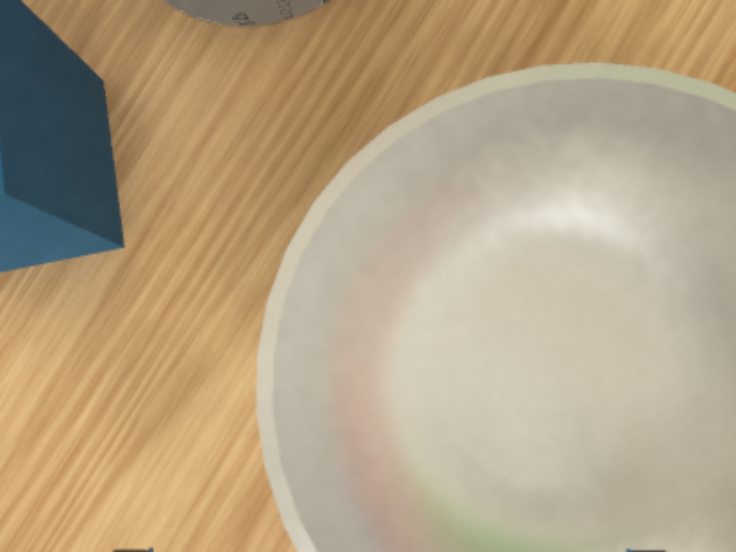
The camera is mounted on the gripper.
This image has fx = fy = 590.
Operator: Need to know the nearer one: point (301, 183) or point (359, 409).
Robot: Point (359, 409)
Operator: From the bowl located at (592, 390), how far is point (63, 367)?
Robot: 0.125m
Operator: At what distance from the camera does the bowl located at (592, 390) appear?
Robot: 0.131m
Operator: Point (429, 461): less than 0.07m from camera?
Robot: No
